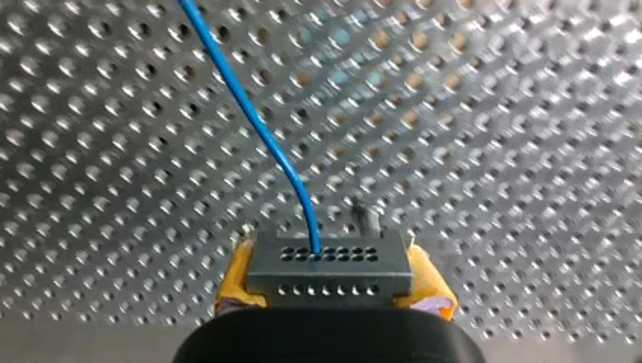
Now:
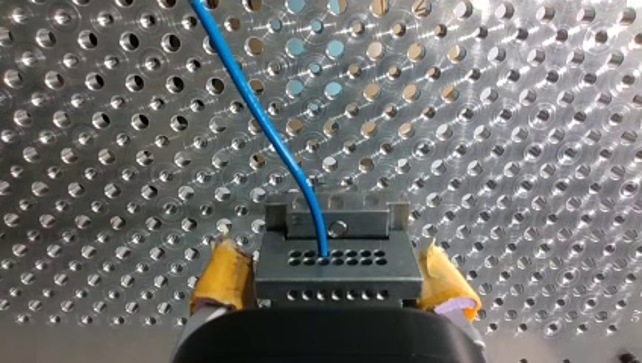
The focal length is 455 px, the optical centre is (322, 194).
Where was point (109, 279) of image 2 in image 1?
[133, 283]
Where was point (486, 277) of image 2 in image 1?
[484, 288]
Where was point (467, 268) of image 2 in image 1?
[464, 279]
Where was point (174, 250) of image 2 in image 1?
[194, 258]
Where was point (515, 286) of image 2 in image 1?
[511, 297]
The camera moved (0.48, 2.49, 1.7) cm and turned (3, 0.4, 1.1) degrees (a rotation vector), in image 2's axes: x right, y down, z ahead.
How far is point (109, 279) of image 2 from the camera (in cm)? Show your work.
Same point in image 1: (133, 283)
Lens distortion: small
Without the rotation = (133, 283) rotated by (-3, -0.4, -1.1) degrees = (129, 312)
Shift in y = 312 − 279 = 33 px
Pixels from centre = 312 − 194 = 118 px
Depth = (focal length × move down − pixels from centre × move ahead) ÷ shift = (455 × 2.49 − 118 × 1.7) ÷ 33 = (1132.95 − 200.6) ÷ 33 = 932.35 ÷ 33 = 28.3 cm
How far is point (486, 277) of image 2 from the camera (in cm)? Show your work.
Same point in image 1: (484, 288)
Lens distortion: small
Without the rotation = (484, 288) rotated by (-3, -0.4, -1.1) degrees = (484, 310)
Shift in y = 310 − 277 = 33 px
Pixels from centre = 310 − 194 = 116 px
Depth = (focal length × move down − pixels from centre × move ahead) ÷ shift = (455 × 2.49 − 116 × 1.7) ÷ 33 = (1132.95 − 197.2) ÷ 33 = 935.75 ÷ 33 = 28.4 cm
